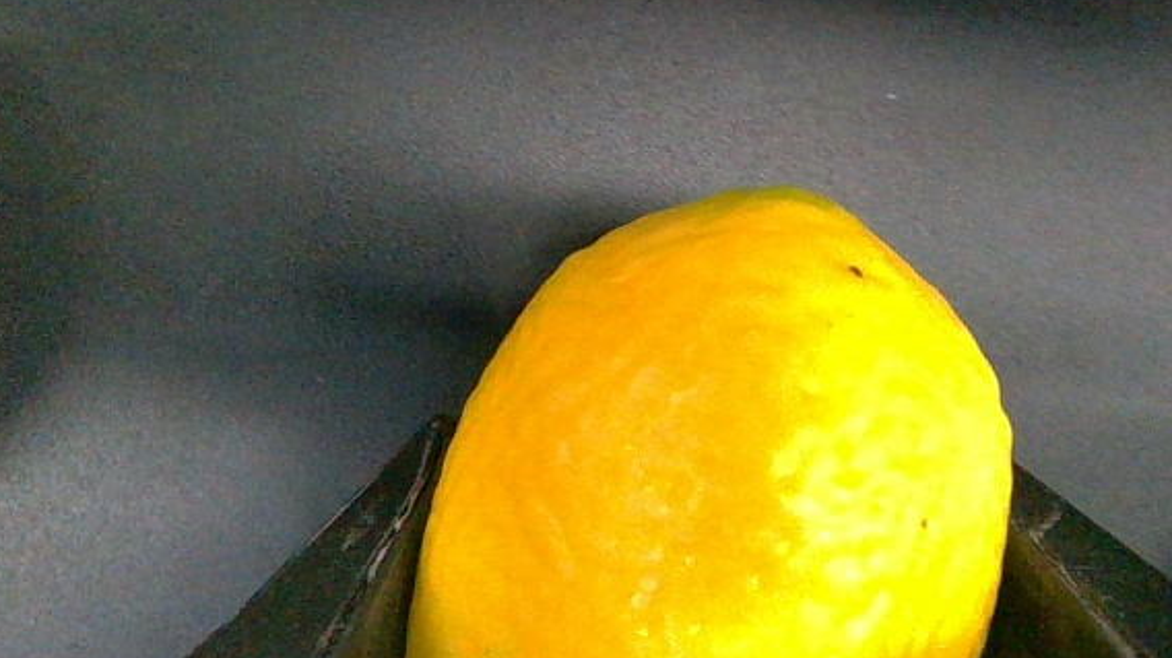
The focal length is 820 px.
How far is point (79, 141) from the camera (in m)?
0.114
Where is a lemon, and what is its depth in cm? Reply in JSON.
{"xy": [706, 500], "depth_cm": 6.2}
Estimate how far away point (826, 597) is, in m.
0.061
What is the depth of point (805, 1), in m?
0.113
